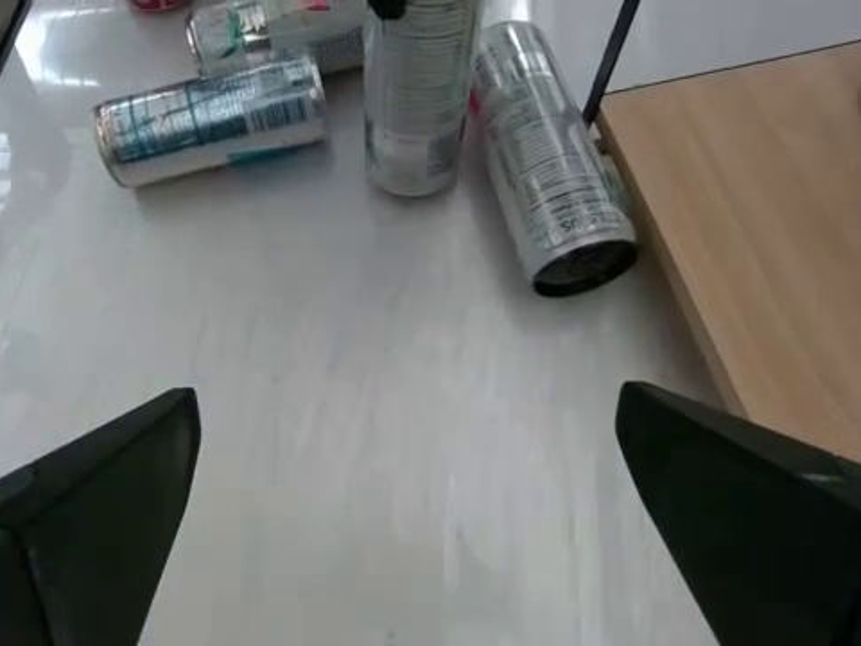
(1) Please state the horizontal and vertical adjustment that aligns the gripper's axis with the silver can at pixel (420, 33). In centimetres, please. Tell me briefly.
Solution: The gripper should go 2.0cm to the right and 8.7cm up.
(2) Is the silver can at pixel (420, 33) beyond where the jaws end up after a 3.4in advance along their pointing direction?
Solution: yes
